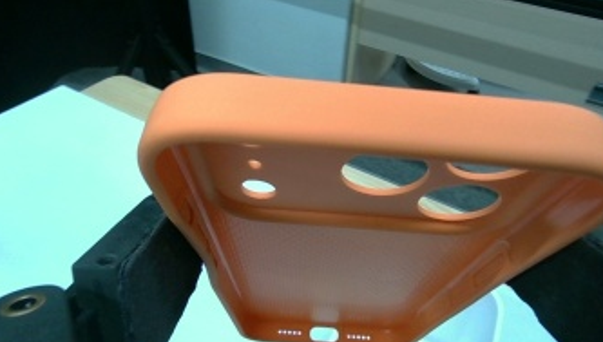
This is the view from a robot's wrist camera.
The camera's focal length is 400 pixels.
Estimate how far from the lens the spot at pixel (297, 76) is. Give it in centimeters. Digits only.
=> 166
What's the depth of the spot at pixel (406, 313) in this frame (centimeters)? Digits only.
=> 16
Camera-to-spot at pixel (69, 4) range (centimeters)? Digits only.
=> 121
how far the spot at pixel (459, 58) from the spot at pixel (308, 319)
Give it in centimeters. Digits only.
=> 131
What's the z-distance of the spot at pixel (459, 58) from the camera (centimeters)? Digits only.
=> 129
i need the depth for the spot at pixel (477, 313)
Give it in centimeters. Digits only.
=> 28
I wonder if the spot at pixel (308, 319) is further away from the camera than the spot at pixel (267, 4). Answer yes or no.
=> no
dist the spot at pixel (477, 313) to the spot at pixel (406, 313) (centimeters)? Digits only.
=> 16
